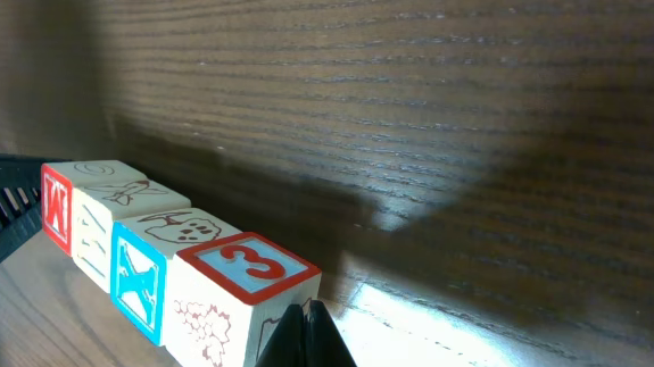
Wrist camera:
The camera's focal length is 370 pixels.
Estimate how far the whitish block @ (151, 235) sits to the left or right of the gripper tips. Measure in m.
0.044 m to the left
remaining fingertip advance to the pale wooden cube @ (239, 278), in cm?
0.6 cm
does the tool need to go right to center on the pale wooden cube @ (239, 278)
no
